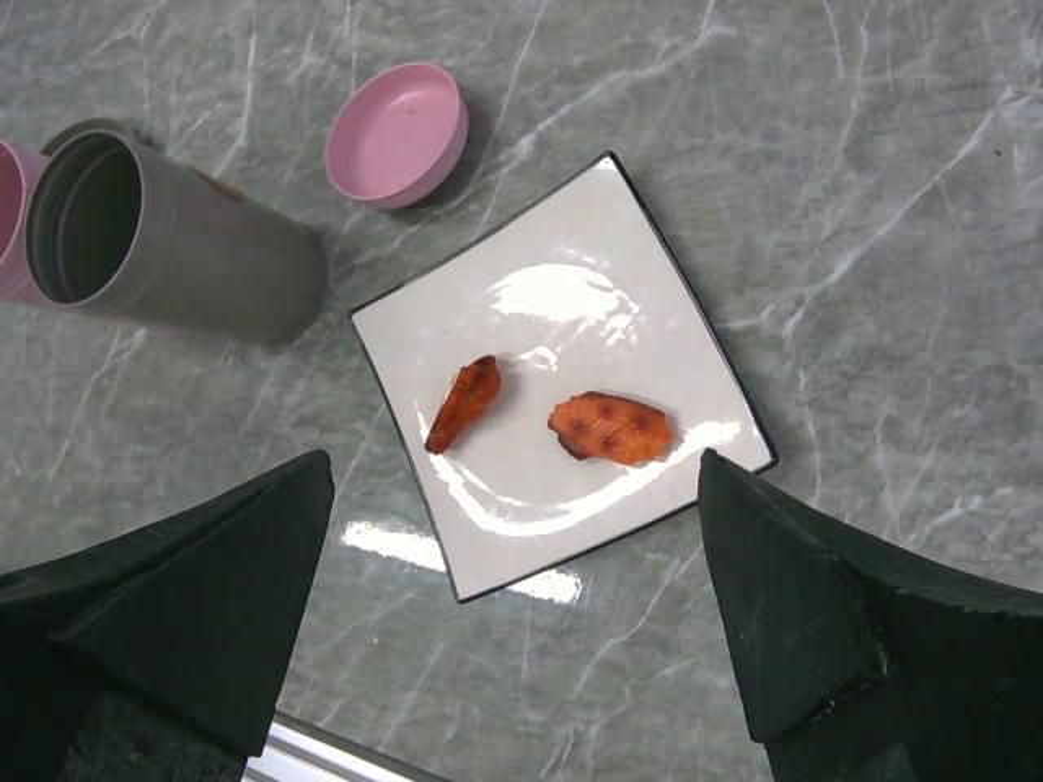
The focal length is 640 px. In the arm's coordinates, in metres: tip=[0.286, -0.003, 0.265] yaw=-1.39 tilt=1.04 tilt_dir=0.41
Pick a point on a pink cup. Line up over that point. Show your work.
Pink cup: at (26, 166)
Going straight down, the gripper lands at: (679, 465)
Gap right in the picture: about -0.374 m
Gap up in the picture: about 0.183 m
Picture right, in the arm's axes = (cos(yaw), sin(yaw)) = (cos(-1.39), sin(-1.39)) = (0.180, -0.984)
Picture up, in the arm's axes = (-sin(yaw), cos(yaw)) = (0.984, 0.180)
Move = gap right * picture right + gap up * picture up = -0.374 * (0.180, -0.984) + 0.183 * (0.984, 0.180) = (0.113, 0.401) m
New position = tip + move = (0.286, -0.003) + (0.113, 0.401) = (0.399, 0.398) m
Length of the move = sqrt(0.113^2 + 0.401^2) = 0.417 m
Already lined up (within 0.02 m)? 0.417 >= 0.02, so no
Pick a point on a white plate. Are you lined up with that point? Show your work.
White plate: at (574, 294)
Going straight down, the gripper lands at: (679, 465)
Gap right in the picture: about -0.064 m
Gap up in the picture: about 0.108 m
Picture right, in the arm's axes = (cos(yaw), sin(yaw)) = (cos(-1.39), sin(-1.39)) = (0.180, -0.984)
Picture up, in the arm's axes = (-sin(yaw), cos(yaw)) = (0.984, 0.180)
Move = gap right * picture right + gap up * picture up = -0.064 * (0.180, -0.984) + 0.108 * (0.984, 0.180) = (0.095, 0.082) m
New position = tip + move = (0.286, -0.003) + (0.095, 0.082) = (0.381, 0.079) m
Length of the move = sqrt(0.095^2 + 0.082^2) = 0.125 m
Lined up (within 0.02 m)? 0.125 >= 0.02, so no
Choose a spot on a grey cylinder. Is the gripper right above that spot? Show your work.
Grey cylinder: at (142, 240)
Going straight down, the gripper lands at: (679, 465)
Gap right in the picture: about -0.267 m
Gap up in the picture: about 0.122 m
Picture right, in the arm's axes = (cos(yaw), sin(yaw)) = (cos(-1.39), sin(-1.39)) = (0.180, -0.984)
Picture up, in the arm's axes = (-sin(yaw), cos(yaw)) = (0.984, 0.180)
Move = gap right * picture right + gap up * picture up = -0.267 * (0.180, -0.984) + 0.122 * (0.984, 0.180) = (0.072, 0.285) m
New position = tip + move = (0.286, -0.003) + (0.072, 0.285) = (0.358, 0.282) m
Length of the move = sqrt(0.072^2 + 0.285^2) = 0.294 m
Lined up (within 0.02 m)? 0.294 >= 0.02, so no
